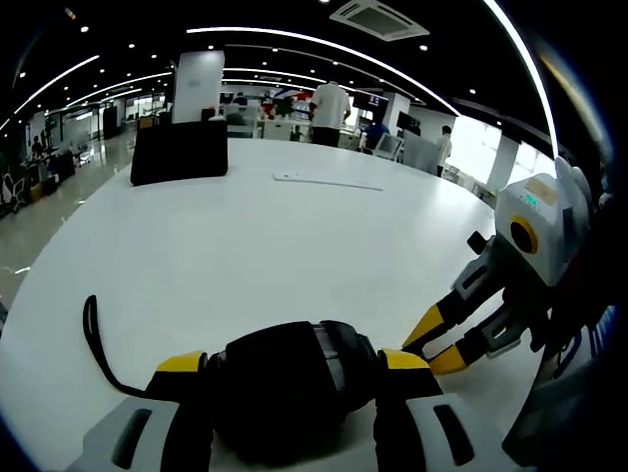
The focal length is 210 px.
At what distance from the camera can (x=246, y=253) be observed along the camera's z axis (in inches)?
8.88

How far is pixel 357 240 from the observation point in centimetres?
29.6

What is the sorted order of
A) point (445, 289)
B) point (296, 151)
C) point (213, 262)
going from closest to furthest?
point (213, 262)
point (445, 289)
point (296, 151)

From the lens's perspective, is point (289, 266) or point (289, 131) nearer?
point (289, 266)

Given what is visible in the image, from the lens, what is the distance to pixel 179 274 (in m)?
0.179

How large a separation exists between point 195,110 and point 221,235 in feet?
16.633

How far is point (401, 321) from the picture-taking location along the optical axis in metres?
0.188

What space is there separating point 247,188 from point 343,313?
28.7cm

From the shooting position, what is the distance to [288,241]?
26.0 cm

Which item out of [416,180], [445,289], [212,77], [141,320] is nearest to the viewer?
[141,320]

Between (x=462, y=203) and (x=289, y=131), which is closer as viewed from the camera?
(x=462, y=203)

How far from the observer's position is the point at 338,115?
2.443 metres

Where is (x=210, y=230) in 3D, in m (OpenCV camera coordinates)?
(-0.131, -0.008, 0.247)

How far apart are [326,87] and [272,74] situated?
420.7 centimetres

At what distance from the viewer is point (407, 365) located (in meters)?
0.078

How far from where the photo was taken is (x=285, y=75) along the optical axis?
16.509ft

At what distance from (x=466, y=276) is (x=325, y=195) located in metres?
0.303

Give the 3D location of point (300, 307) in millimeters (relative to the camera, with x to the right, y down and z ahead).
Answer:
(-12, 64, 182)

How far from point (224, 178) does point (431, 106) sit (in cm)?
681.0

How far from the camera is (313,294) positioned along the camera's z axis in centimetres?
19.8

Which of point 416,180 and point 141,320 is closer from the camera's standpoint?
point 141,320

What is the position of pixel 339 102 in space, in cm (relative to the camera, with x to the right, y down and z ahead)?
(35.4, -173.4, 235.6)

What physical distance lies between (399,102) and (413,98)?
0.492m
